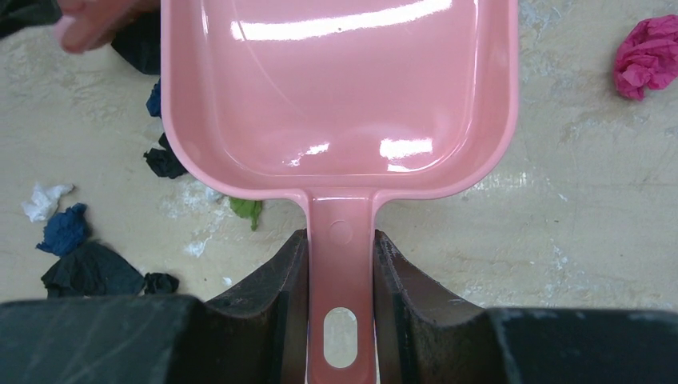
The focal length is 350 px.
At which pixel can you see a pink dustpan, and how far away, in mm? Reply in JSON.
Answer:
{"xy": [336, 96], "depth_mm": 156}

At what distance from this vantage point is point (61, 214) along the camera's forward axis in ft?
1.177

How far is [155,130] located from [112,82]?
8.2 centimetres

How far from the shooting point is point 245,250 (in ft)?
1.112

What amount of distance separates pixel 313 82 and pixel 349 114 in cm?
2.2

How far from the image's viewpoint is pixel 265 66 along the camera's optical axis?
0.156 m

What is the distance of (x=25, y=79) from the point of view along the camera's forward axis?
1.329ft

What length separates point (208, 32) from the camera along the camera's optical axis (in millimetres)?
155

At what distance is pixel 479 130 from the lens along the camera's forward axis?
5.88 inches

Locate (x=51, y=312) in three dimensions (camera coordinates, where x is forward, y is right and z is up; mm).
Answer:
(34, -29, -11)

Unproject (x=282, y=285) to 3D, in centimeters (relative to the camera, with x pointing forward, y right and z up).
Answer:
(8.8, -1.6, -2.2)

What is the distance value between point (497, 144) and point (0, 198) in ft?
1.720

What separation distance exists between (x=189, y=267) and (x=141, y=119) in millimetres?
169

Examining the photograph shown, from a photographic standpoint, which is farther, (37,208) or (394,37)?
(37,208)

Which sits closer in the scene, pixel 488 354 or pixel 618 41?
pixel 488 354

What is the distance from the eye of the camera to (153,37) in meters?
0.362

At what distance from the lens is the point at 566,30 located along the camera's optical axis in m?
0.310

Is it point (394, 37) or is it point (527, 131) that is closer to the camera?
point (394, 37)
